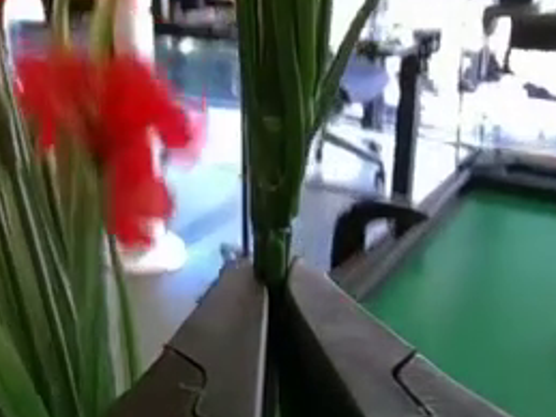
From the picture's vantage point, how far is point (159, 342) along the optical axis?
7.169 feet

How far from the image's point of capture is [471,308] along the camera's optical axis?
1.825 feet

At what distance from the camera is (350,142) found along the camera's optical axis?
3.62m

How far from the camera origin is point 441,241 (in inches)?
26.17

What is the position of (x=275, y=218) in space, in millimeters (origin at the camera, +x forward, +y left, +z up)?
(99, 1, -1)

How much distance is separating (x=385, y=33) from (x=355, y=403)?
243.7 centimetres

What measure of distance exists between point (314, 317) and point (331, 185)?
3381 millimetres

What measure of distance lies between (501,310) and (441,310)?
0.04m

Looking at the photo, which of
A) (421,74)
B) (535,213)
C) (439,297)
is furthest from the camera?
(421,74)

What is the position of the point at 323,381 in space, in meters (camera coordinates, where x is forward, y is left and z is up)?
(0.076, -0.005, -0.018)

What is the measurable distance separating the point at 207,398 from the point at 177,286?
2.48 metres

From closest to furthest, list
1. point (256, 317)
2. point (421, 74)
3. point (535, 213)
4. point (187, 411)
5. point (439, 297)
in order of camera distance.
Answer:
point (187, 411) < point (256, 317) < point (439, 297) < point (535, 213) < point (421, 74)

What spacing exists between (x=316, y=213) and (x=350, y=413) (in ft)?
10.10

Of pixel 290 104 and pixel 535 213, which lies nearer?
pixel 290 104

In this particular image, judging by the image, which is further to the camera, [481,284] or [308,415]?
[481,284]

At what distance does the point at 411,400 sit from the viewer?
0.07 meters

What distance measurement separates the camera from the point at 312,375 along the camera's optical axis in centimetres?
8.0

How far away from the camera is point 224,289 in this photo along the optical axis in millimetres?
89

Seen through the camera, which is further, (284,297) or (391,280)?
(391,280)

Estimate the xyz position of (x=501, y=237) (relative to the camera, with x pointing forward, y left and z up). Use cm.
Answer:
(67.1, -20.5, -2.6)

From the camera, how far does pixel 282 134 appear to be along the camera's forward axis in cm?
9.7

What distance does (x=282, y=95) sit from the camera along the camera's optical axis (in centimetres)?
9.6
